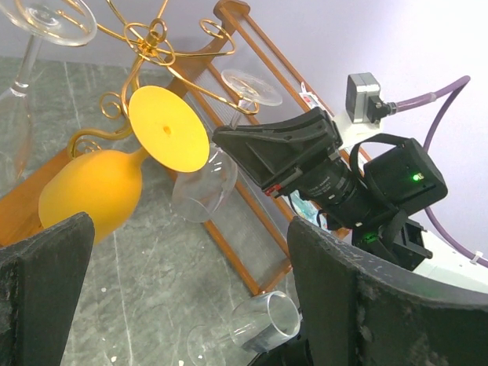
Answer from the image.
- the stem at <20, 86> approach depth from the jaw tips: 0.153 m
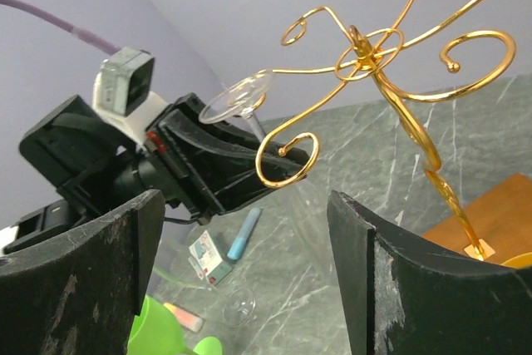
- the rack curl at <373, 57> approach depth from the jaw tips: 0.156 m
